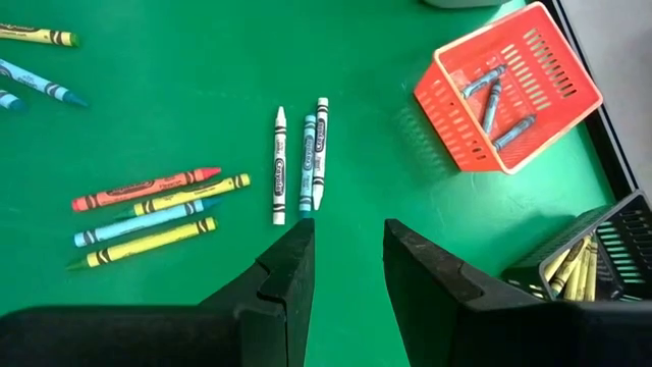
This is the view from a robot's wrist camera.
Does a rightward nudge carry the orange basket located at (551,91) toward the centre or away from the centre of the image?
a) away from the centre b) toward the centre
a) away from the centre
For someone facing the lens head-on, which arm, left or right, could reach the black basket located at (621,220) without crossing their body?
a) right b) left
b) left
